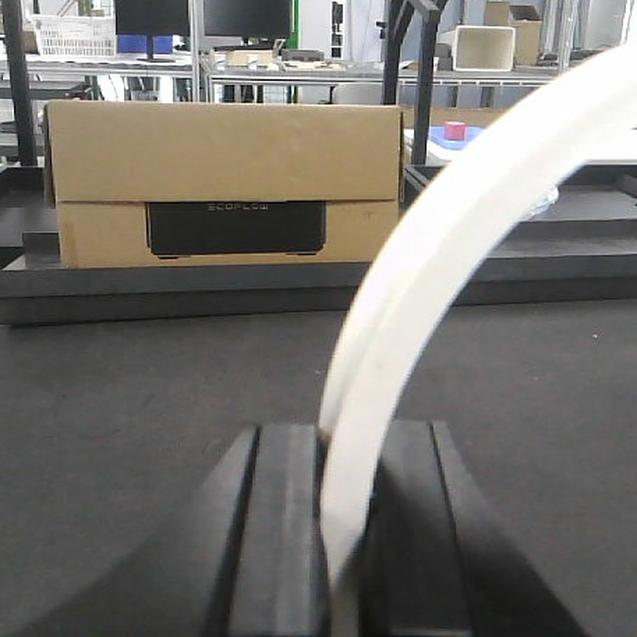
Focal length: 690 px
**Is the cardboard box at (273,183) small enough across to fit a 18 inches opening?
A) Yes B) No**
A) Yes

**What's the distance from my viewpoint to the long plain white arc strip?
A) 3.4 inches B) 16.9 inches C) 9.9 inches D) 5.8 inches**
A) 3.4 inches

**Okay, and how long is the cardboard box at (273,183)?
A) 17.4 inches B) 11.8 inches C) 7.9 inches D) 5.3 inches**
A) 17.4 inches

**Guess how far the cardboard box at (273,183) is from the lens.
A) 64.5 inches B) 35.7 inches C) 116.5 inches**
B) 35.7 inches

